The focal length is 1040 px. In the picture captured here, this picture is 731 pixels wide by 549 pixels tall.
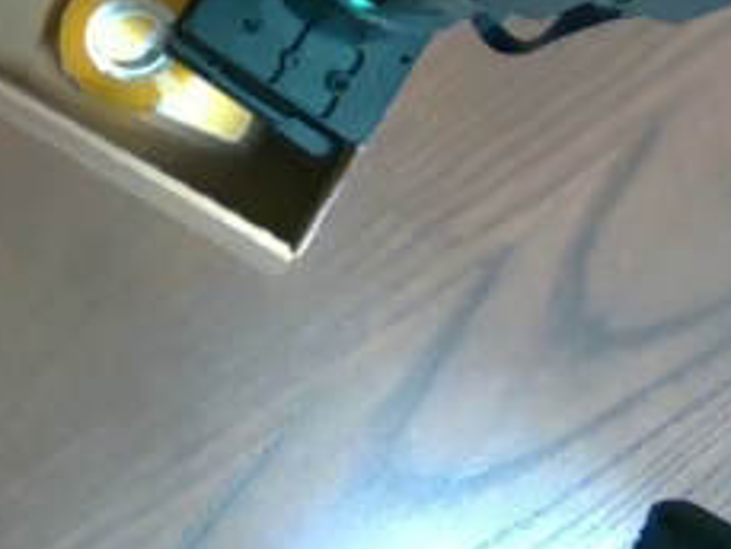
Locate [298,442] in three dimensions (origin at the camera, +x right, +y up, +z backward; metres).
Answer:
(-0.028, -0.065, -0.415)

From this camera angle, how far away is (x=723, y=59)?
45.0 cm

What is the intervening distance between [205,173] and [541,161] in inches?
5.28

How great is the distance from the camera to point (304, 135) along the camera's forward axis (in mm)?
324

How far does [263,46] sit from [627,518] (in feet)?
0.785

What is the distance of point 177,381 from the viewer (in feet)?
1.344

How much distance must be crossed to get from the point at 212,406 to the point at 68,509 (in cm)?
6.9

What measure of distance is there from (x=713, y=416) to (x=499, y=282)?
0.094 metres

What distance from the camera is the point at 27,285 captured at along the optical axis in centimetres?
40.3

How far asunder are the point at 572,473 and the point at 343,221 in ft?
0.425

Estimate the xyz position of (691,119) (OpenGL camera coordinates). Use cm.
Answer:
(12.6, 6.3, -44.6)

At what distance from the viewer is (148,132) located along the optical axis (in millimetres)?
409

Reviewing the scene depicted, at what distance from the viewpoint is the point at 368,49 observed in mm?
312

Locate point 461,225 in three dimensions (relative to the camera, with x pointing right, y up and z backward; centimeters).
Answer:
(3.5, 2.0, -43.0)

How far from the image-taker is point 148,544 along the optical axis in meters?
0.404

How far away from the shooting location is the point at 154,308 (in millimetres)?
410

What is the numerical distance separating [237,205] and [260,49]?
11.4cm

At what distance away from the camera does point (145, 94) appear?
0.397 meters
